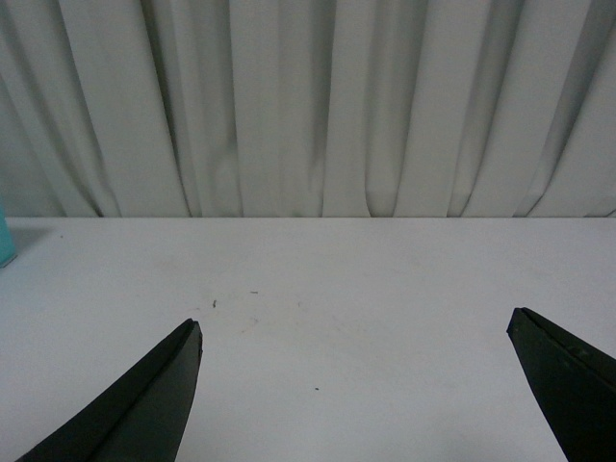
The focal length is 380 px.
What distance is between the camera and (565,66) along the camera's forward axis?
19.96 inches

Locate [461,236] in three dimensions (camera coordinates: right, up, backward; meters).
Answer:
(0.247, -0.001, -0.616)

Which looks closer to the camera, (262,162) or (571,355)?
(571,355)

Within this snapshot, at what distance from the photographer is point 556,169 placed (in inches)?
23.52

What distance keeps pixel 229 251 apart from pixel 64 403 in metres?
0.281

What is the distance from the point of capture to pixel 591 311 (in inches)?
18.34

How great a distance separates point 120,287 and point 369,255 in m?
0.350

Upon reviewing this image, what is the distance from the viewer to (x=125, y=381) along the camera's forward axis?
7.4 cm

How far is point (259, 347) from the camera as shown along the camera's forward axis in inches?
16.48

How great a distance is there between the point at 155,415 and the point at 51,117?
2.092 ft

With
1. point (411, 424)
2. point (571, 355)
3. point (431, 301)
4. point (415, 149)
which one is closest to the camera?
point (571, 355)

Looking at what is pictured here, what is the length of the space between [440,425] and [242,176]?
43.6cm

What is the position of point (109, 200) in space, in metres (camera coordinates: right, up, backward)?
(-0.338, 0.059, -0.648)

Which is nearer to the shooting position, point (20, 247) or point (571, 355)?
point (571, 355)

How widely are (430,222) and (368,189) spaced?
12.3 centimetres

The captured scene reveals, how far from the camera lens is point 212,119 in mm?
564

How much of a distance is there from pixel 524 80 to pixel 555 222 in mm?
259

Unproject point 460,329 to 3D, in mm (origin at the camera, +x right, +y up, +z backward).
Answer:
(175, -108, -440)

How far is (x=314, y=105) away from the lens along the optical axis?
553 millimetres

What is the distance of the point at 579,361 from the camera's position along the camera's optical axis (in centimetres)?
7.6

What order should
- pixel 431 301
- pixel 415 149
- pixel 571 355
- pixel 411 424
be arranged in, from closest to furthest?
1. pixel 571 355
2. pixel 411 424
3. pixel 431 301
4. pixel 415 149

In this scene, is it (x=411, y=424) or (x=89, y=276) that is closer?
(x=411, y=424)

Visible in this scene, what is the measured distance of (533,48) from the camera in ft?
1.625
